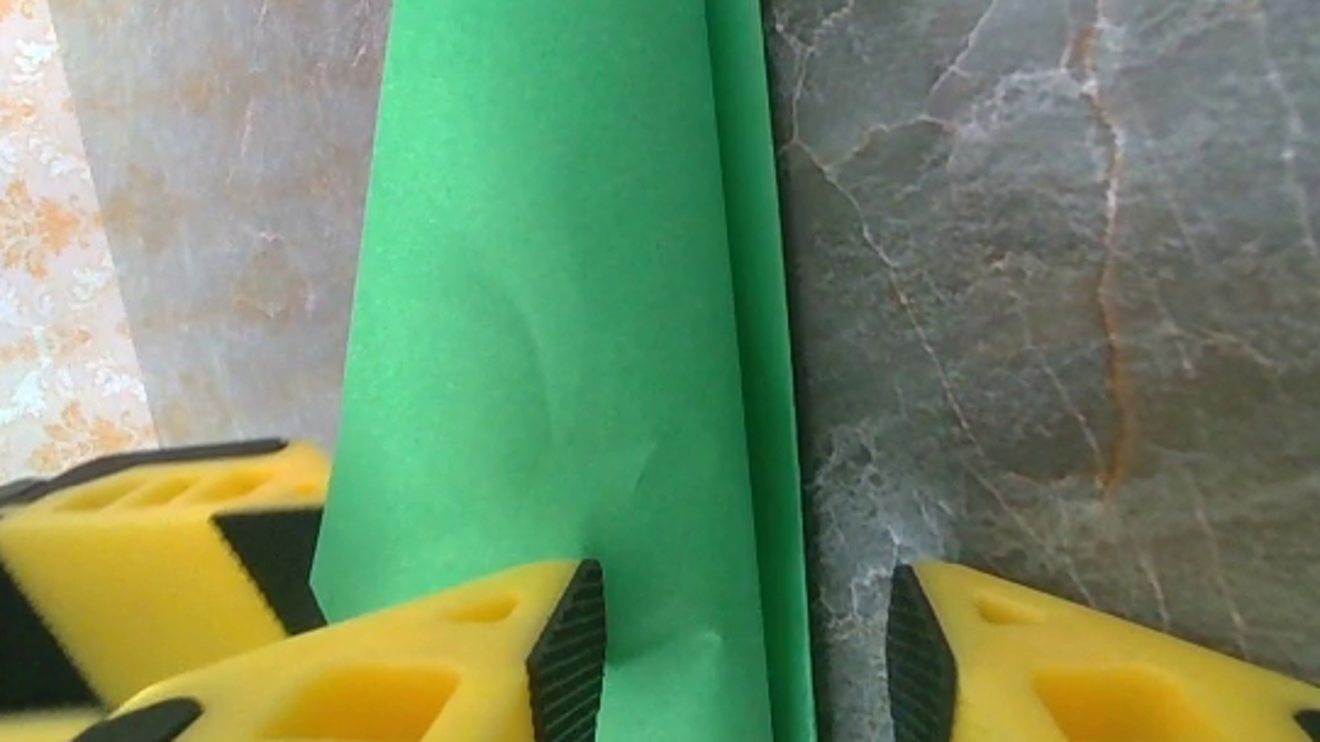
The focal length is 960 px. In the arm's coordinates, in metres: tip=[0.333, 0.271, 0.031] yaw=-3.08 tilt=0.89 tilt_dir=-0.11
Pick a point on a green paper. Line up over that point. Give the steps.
Green paper: at (569, 386)
Spot straight below the gripper: (854, 543)
Error right in the picture ≈ -0.021 m
Error up in the picture ≈ 0.017 m
Picture right, in the arm's axes = (cos(yaw), sin(yaw)) = (cos(-3.08), sin(-3.08)) = (-0.998, -0.062)
Picture up, in the arm's axes = (-sin(yaw), cos(yaw)) = (0.062, -0.998)
Move = error right × picture right + error up × picture up = -0.021 × (-0.998, -0.062) + 0.017 × (0.062, -0.998) = (0.022, -0.016) m
New position = tip + move = (0.333, 0.271) + (0.022, -0.016) = (0.355, 0.255) m
Distance to move = √(0.022² + (-0.016)²) = 0.027 m
Lined up before the move (within 0.02 m)? 0.027 ≥ 0.02, so no
